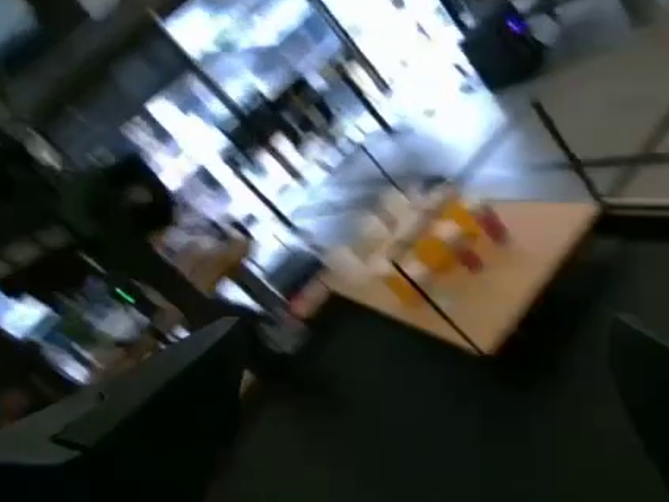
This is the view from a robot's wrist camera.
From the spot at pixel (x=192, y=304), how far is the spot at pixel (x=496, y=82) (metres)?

3.62 metres

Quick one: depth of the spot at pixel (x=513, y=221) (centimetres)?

59 centimetres

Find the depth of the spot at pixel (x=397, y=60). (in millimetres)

4511 millimetres

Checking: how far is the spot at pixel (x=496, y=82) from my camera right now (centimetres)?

378 centimetres

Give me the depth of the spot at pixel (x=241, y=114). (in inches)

174 inches

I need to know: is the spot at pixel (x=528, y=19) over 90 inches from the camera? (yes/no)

yes

